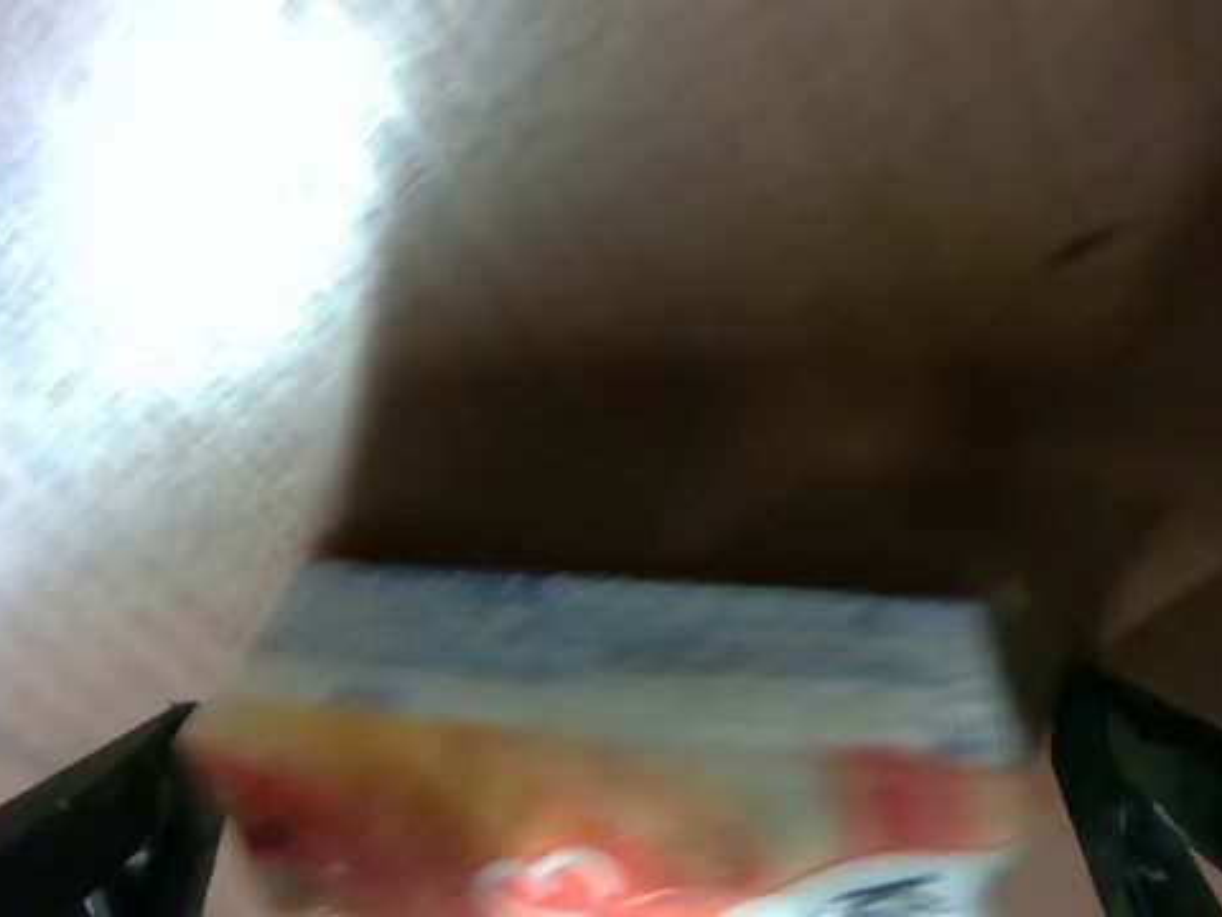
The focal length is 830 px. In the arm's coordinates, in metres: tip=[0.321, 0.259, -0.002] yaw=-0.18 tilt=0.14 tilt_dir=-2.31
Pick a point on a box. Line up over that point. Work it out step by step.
Box: pixel (625, 727)
Going straight down, the gripper lands at: (614, 758)
Gap right in the picture: about 0.002 m
Gap up in the picture: about 0.017 m
Picture right, in the arm's axes = (cos(yaw), sin(yaw)) = (cos(-0.18), sin(-0.18)) = (0.984, -0.179)
Picture up, in the arm's axes = (-sin(yaw), cos(yaw)) = (0.179, 0.984)
Move = gap right * picture right + gap up * picture up = 0.002 * (0.984, -0.179) + 0.017 * (0.179, 0.984) = (0.005, 0.016) m
Goal = tip + move = (0.321, 0.259) + (0.005, 0.016) = (0.326, 0.275) m
Length of the move = sqrt(0.005^2 + 0.016^2) = 0.017 m
Lined up before moving (within 0.02 m)? 0.017 < 0.02, so yes
